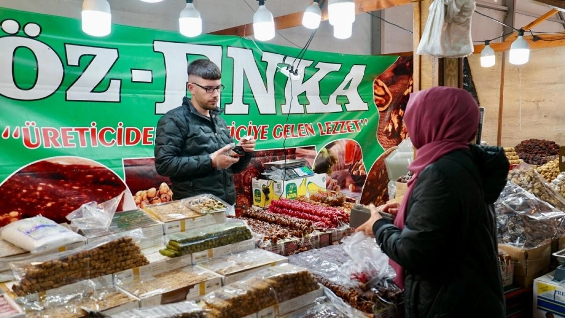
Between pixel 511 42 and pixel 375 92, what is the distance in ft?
8.64

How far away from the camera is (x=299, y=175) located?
177 inches

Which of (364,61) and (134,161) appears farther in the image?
(364,61)

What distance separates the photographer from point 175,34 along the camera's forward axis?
12.8 ft

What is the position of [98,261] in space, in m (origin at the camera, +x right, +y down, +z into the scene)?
(-0.73, 0.41, 1.74)

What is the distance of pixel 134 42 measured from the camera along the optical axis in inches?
146

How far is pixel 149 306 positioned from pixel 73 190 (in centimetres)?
215

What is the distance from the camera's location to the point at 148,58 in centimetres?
378

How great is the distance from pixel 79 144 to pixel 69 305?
214 cm

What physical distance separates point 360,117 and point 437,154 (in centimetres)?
400

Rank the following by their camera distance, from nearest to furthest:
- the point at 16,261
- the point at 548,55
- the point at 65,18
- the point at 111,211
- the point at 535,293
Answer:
the point at 16,261 → the point at 111,211 → the point at 535,293 → the point at 65,18 → the point at 548,55

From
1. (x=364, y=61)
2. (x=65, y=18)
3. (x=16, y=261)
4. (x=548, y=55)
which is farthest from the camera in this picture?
(x=548, y=55)

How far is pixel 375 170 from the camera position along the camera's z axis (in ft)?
18.7

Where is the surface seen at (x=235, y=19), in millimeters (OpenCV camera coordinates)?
(-586, -1752, 5504)

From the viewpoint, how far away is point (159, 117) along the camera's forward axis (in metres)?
3.88

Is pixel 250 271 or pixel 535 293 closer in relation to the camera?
pixel 250 271

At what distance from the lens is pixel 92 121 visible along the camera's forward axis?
138 inches

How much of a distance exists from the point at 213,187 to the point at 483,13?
9167 millimetres

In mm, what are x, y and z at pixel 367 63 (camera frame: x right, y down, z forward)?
(1062, -1188, 5438)

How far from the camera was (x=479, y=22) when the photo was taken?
32.3 ft

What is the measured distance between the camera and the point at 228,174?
3.25 meters

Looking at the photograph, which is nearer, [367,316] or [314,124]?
[367,316]

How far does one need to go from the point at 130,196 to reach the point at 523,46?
459 centimetres
